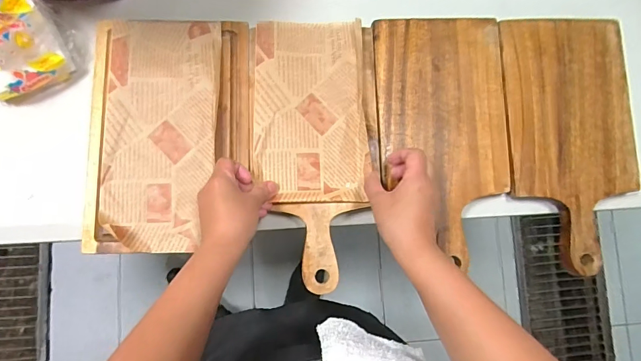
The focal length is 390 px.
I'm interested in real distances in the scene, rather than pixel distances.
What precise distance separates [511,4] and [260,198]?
0.561m

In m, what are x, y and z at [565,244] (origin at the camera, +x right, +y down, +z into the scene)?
(0.326, 0.085, 0.529)

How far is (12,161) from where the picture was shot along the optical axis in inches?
20.34

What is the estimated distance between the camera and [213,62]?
51.3 cm

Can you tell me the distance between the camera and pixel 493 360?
31.6cm

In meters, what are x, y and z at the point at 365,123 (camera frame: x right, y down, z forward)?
(0.058, -0.073, 0.512)

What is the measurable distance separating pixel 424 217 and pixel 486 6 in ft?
1.571

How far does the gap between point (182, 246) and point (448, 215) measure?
337 millimetres

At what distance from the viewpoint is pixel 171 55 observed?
1.674ft

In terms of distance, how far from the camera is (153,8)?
556 millimetres

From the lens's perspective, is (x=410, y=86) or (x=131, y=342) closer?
(x=131, y=342)

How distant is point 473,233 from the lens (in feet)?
4.456

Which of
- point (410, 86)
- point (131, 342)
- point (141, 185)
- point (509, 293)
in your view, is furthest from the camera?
point (509, 293)

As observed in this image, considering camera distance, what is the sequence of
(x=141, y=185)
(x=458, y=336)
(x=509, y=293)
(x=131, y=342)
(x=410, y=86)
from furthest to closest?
(x=509, y=293) → (x=410, y=86) → (x=141, y=185) → (x=458, y=336) → (x=131, y=342)

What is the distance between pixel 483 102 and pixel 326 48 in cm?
22.5

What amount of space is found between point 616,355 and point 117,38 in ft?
5.634

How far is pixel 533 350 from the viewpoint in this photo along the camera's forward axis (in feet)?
1.040

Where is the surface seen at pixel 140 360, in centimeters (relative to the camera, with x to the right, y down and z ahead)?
(-13.3, 13.2, 28.2)

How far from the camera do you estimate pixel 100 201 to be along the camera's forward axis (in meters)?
0.468

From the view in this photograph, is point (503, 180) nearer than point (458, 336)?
No

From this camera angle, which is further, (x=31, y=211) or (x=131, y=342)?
(x=31, y=211)

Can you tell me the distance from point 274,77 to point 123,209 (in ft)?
0.823

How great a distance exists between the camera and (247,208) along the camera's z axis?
416 millimetres
